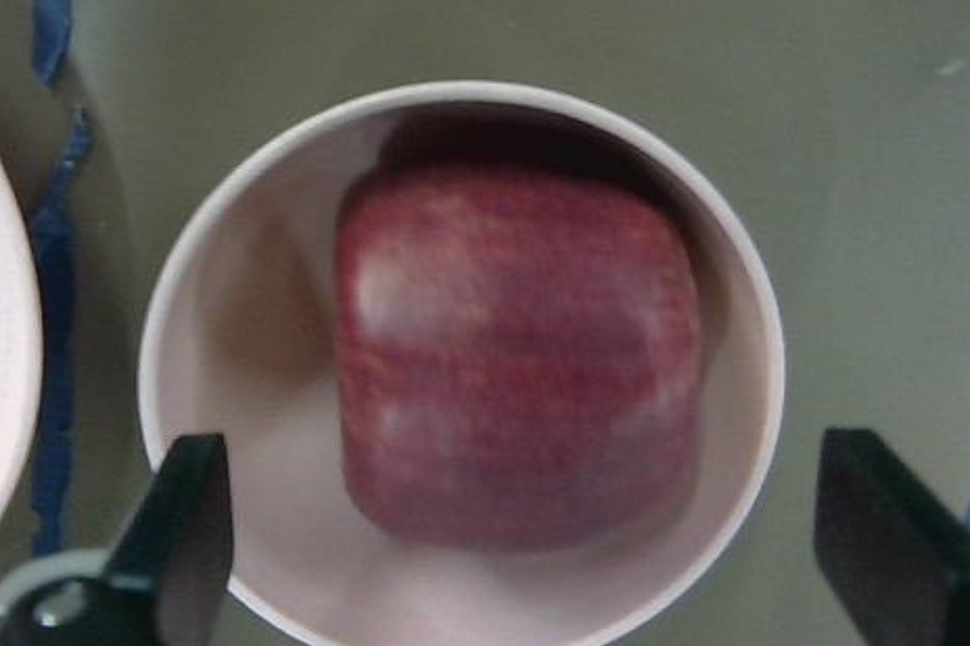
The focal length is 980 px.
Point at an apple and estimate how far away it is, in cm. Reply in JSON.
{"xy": [519, 337], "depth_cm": 19.4}
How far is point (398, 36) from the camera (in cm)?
23.3
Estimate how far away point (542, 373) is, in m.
0.194
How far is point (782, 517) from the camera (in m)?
0.283
